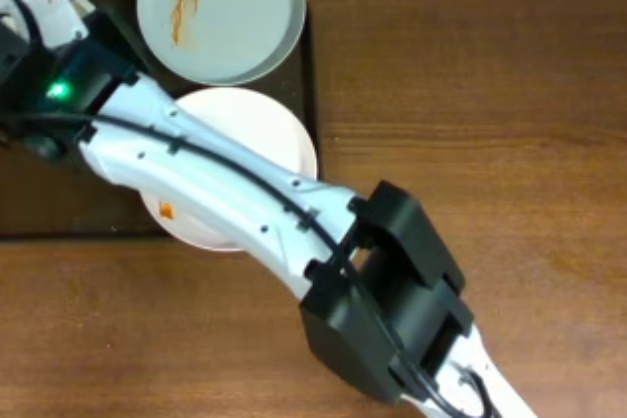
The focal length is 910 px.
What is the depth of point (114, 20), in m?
0.740
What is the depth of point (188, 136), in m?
0.564
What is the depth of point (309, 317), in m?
0.510
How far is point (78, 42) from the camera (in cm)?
61.5
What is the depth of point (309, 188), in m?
0.535
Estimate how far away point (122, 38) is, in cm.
74.6
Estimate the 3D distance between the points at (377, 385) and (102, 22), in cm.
36.1
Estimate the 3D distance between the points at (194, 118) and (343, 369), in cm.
18.4
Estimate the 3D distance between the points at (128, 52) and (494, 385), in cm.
37.5
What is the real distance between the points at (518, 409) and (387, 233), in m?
0.173
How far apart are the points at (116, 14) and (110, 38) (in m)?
0.021
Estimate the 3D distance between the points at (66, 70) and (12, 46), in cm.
6.3
